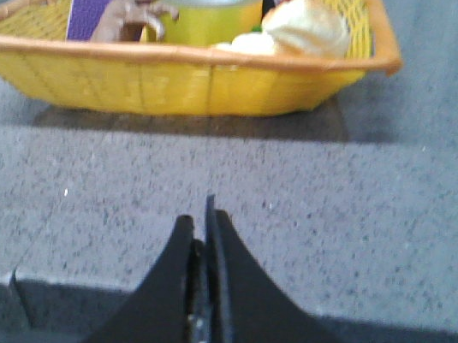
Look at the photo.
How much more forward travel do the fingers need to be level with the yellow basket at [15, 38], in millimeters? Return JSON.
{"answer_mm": 167}
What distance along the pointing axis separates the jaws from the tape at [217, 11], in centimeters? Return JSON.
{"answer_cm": 27.1}
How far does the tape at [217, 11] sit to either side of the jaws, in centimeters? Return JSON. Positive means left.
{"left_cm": -1.4}
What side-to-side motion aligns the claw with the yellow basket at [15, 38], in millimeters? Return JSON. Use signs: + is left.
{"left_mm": 115}
